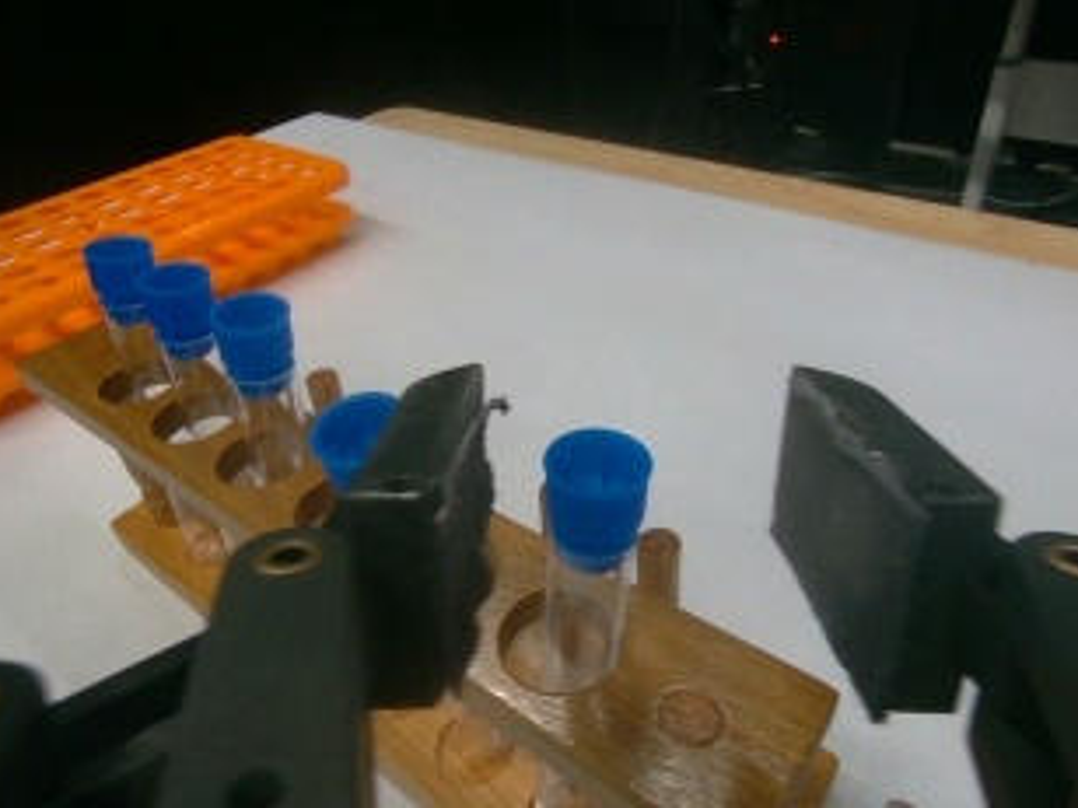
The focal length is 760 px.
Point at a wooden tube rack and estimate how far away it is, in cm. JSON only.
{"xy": [680, 736], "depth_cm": 12.2}
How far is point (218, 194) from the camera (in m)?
0.43
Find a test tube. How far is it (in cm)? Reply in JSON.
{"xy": [253, 313], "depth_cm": 16.2}
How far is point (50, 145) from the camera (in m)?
1.05
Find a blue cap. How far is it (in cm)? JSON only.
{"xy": [600, 463], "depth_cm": 12.0}
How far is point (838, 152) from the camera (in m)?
1.94
